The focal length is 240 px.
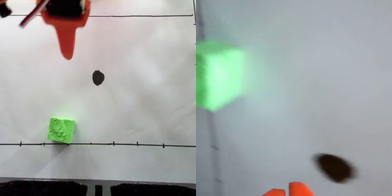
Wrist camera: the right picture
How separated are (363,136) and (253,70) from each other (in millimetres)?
79

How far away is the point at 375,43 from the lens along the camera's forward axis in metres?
0.119

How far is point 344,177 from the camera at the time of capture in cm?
15.1

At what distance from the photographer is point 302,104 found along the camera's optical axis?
0.147 meters

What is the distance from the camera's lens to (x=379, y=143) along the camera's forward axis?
13.5 centimetres

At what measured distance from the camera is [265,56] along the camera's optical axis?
0.485 ft

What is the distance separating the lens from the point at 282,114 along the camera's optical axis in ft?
0.513

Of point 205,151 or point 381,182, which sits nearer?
point 381,182

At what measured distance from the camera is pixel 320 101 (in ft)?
0.465

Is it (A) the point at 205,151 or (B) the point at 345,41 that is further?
(A) the point at 205,151

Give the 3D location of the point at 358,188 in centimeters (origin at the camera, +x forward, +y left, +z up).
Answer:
(14.9, -3.9, -5.5)

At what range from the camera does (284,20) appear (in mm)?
135

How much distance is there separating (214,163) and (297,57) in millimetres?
124

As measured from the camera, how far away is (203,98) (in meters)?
0.139

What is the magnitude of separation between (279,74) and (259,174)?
0.084 metres

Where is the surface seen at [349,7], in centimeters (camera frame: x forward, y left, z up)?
(11.9, -2.7, 4.5)

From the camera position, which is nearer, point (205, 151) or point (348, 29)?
point (348, 29)

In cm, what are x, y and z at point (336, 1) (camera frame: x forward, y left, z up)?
(12.0, -2.1, 4.9)

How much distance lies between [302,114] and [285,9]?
6.4 cm

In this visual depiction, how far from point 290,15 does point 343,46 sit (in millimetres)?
35

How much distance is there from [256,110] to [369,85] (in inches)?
3.06
